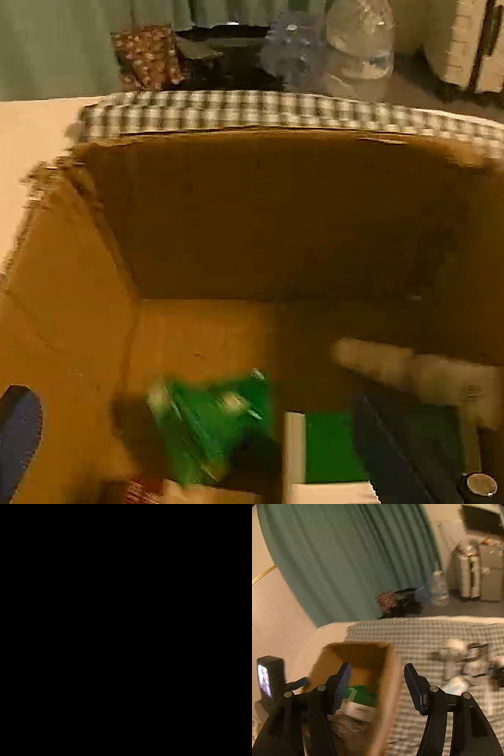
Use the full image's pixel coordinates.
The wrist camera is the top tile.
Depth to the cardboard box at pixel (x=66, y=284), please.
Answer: about 209 mm
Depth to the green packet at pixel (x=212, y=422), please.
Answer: about 221 mm
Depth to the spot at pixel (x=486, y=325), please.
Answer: about 197 mm
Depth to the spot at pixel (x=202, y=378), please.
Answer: about 274 mm
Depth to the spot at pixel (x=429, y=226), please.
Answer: about 235 mm
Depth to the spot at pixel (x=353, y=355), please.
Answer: about 271 mm
